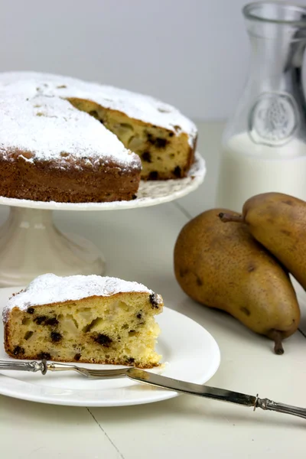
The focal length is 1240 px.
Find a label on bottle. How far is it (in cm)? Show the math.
Position in the image: (273, 118)
Opposite edges: (260, 142), (288, 93)
Size in pixels = sqrt((288 - 260)^2 + (142 - 93)^2) = 56 px
Physical size: about 4.6 cm
Depth = focal length * physical size / size in pixels = 1240 * 4.6 / 56 = 101.9 cm
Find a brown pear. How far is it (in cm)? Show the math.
Position in the image: (236, 276)
Opposite edges: (183, 227), (294, 331)
Size in pixels = sqrt((294 - 183)^2 + (331 - 227)^2) = 152 px
Physical size: about 10.5 cm
Depth = focal length * physical size / size in pixels = 1240 * 10.5 / 152 = 85.7 cm
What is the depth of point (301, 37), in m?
0.974
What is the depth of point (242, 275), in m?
0.843
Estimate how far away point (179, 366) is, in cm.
76.4
